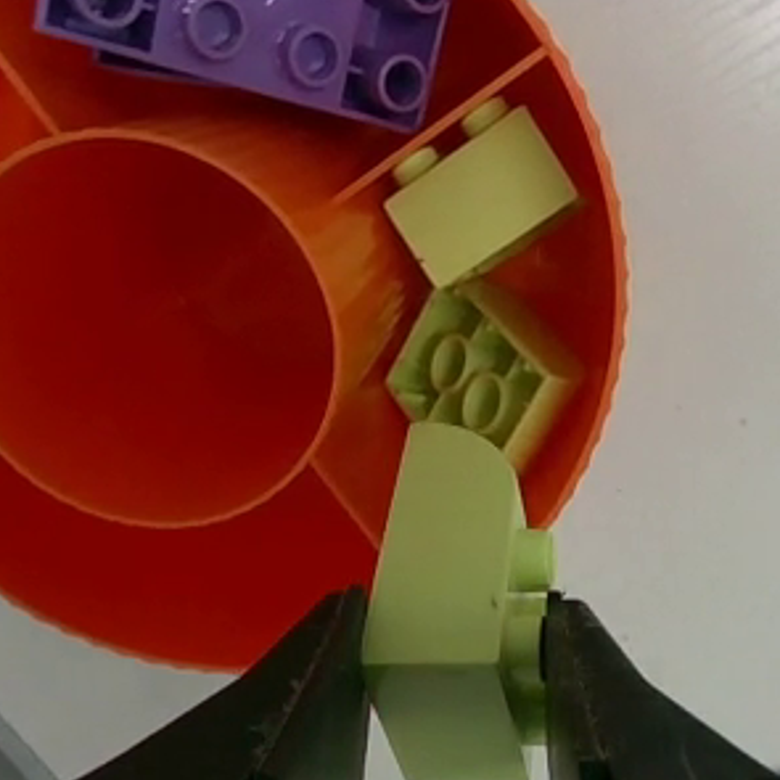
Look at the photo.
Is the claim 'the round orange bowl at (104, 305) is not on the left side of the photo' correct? no
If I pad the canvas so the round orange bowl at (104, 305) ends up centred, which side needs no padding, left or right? right
